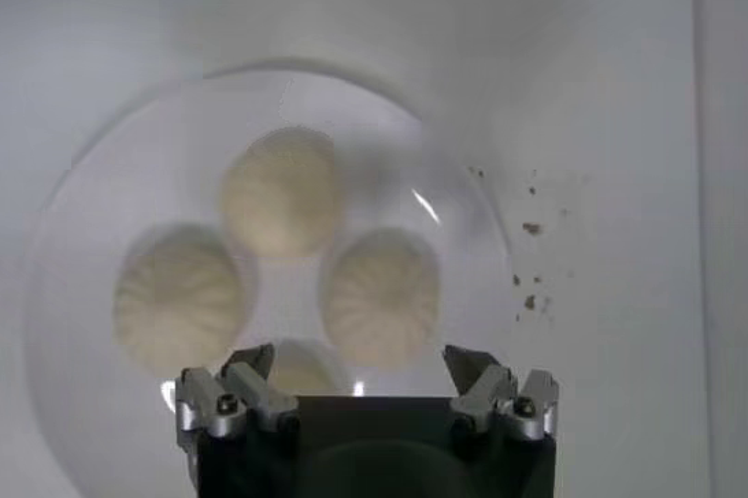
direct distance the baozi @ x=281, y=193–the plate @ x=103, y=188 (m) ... 0.110
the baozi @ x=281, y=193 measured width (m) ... 0.081
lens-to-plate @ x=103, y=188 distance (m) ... 0.276
